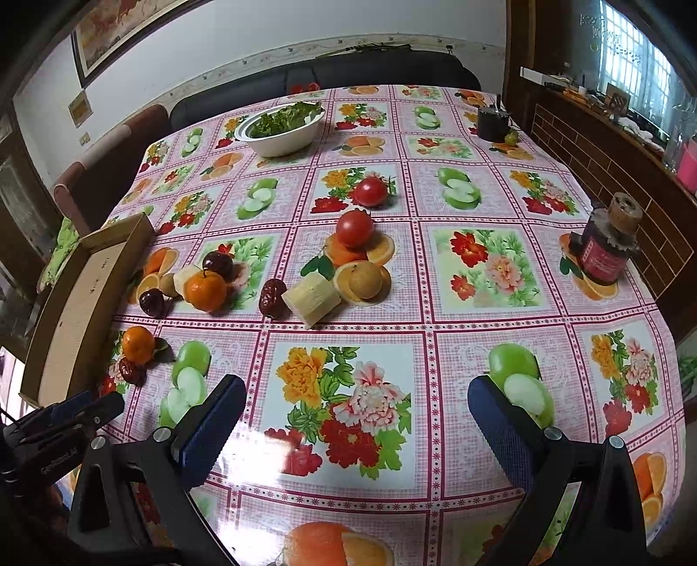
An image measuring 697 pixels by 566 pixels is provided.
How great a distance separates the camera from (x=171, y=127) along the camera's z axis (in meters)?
1.117

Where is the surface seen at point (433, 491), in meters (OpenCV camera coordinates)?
(0.045, 0.110, 0.121)

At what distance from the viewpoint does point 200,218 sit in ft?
0.998

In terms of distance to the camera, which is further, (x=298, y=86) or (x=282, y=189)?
(x=298, y=86)

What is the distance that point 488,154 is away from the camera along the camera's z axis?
322 mm

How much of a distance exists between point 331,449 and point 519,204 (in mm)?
306

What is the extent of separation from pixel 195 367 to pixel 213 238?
0.526 ft

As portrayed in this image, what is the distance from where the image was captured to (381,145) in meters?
0.362

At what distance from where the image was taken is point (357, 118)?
1.359ft

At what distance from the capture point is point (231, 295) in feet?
0.732

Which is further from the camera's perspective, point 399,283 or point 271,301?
point 399,283

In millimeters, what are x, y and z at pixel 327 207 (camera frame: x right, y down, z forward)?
(-31, -101, 281)

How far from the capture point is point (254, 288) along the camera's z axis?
8.86 inches

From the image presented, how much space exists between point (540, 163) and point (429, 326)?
0.342m

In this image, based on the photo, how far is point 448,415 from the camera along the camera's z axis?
0.486 ft

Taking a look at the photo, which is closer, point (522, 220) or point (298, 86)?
point (522, 220)

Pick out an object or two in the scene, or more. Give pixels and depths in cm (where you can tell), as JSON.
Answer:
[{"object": "date", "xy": [272, 297], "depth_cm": 19.4}, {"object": "cane chunk", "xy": [311, 298], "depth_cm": 18.3}, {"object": "dark cup", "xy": [492, 123], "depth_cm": 33.7}, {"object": "red jar", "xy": [605, 247]}, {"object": "tablecloth", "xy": [457, 304], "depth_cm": 19.6}, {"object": "brown pear", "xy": [364, 281], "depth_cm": 19.6}]

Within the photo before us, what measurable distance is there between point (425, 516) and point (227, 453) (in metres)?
0.131
